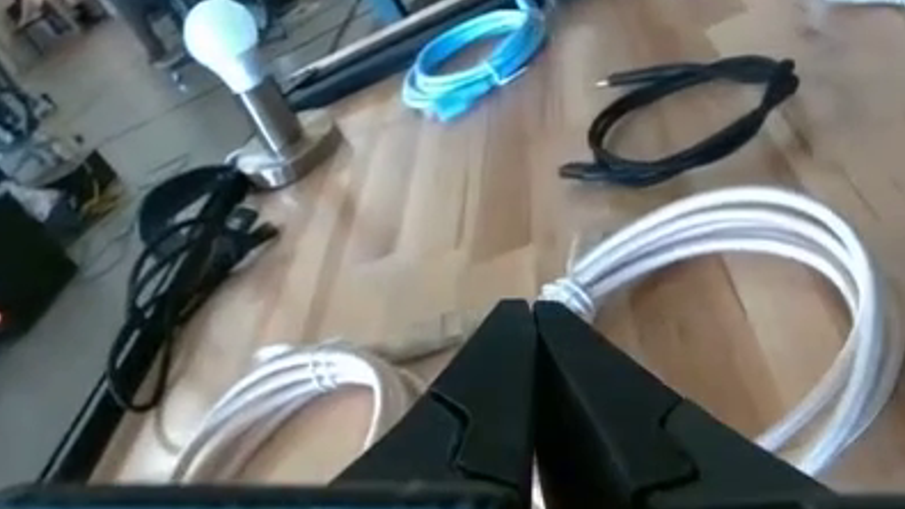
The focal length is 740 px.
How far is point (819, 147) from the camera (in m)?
0.321
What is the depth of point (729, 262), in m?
0.293
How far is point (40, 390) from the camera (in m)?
2.563
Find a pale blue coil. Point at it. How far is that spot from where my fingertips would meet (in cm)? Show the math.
Where the fingertips would meet: at (539, 349), depth: about 11.0 cm
Pale blue coil: at (443, 95), depth: about 53.6 cm
Ahead = object depth - fingertip depth = 53.6 - 11.0 = 42.6 cm
Right of the fingertips: about -3.0 cm
Down from the fingertips: about -10.9 cm
Total distance = sqrt(ahead^2 + right^2 + down^2) = sqrt(42.6^2 + (-3.0)^2 + (-10.9)^2) = 44.1 cm
